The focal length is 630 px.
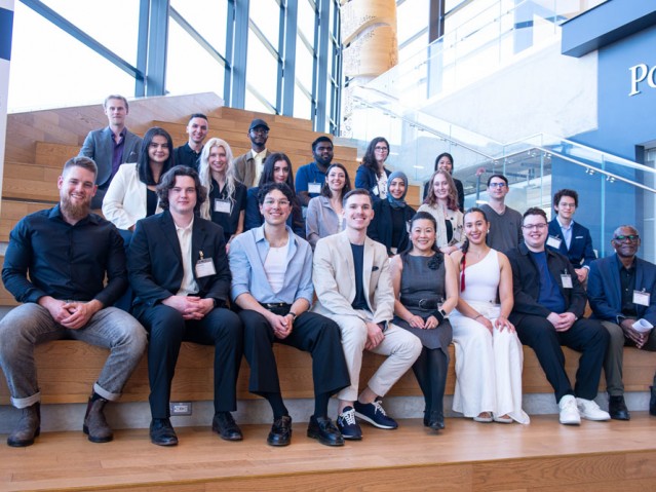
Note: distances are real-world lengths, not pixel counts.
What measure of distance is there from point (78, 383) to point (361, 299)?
1417 millimetres

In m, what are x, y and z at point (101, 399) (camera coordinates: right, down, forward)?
(-0.94, 0.63, 2.62)

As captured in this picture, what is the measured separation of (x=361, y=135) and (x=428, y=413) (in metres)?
5.63

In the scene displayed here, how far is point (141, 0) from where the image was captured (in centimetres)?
684

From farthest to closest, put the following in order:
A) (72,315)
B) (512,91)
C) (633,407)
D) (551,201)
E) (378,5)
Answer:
1. (378,5)
2. (512,91)
3. (551,201)
4. (633,407)
5. (72,315)

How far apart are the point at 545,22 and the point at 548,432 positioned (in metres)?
6.56

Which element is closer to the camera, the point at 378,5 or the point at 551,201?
the point at 551,201

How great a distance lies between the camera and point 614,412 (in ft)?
11.7

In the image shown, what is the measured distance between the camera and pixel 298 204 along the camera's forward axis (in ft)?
12.6

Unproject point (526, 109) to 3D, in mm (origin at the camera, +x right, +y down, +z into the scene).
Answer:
(2624, -1808, 8383)

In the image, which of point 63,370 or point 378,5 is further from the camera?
point 378,5

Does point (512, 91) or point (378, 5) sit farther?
point (378, 5)

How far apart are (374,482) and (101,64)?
5.20 metres

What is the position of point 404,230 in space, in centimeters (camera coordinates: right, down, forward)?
(53, -11, 437)

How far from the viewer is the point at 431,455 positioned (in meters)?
2.50

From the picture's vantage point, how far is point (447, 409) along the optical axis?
3422mm

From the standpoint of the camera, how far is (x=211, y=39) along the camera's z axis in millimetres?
8711

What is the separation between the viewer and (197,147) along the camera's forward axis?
14.9 ft

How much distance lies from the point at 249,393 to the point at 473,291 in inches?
58.0

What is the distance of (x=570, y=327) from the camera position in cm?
371

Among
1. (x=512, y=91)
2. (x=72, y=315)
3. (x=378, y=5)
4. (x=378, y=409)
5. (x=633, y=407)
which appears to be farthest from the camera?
(x=378, y=5)

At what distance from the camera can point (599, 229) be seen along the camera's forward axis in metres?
4.88

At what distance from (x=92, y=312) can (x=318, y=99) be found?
12.4 m
